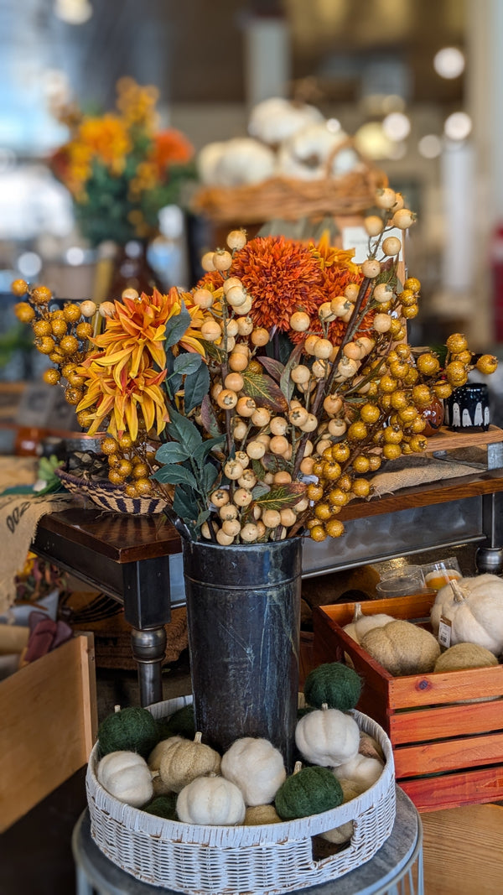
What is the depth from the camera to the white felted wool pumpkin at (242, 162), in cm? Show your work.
Opposite edges: (218, 162), (276, 162)
Physical size across the line of sight ≈ 19.0 cm
Size in the image = 276 - 218 = 58 px
Focal length ≈ 940 px
Distance = focal length · physical size / size in the image = 940 · 19.0 / 58 = 307.9 cm
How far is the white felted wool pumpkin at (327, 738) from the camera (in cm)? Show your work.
Opposite edges: (295, 738), (359, 738)
Physical size across the line of sight ≈ 6.5 cm
Size in the image = 359 - 295 = 64 px
Distance = focal length · physical size / size in the image = 940 · 6.5 / 64 = 95.5 cm
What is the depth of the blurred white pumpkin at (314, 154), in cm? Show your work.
Opposite edges: (277, 161), (361, 161)
Physical size across the line of sight ≈ 25.8 cm
Size in the image = 361 - 277 = 84 px
Distance = focal length · physical size / size in the image = 940 · 25.8 / 84 = 288.7 cm
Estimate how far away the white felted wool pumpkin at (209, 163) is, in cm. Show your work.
Opposite edges: (214, 142), (205, 185)
Physical size across the line of sight ≈ 16.1 cm
Size in the image = √((214 - 205)² + (185 - 142)²) = 44 px
Distance = focal length · physical size / size in the image = 940 · 16.1 / 44 = 344.0 cm
